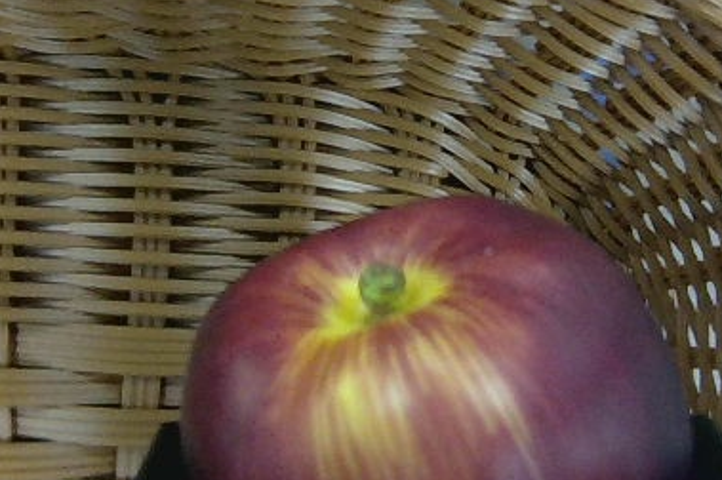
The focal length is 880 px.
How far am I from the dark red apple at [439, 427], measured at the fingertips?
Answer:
4.6 centimetres in a straight line.
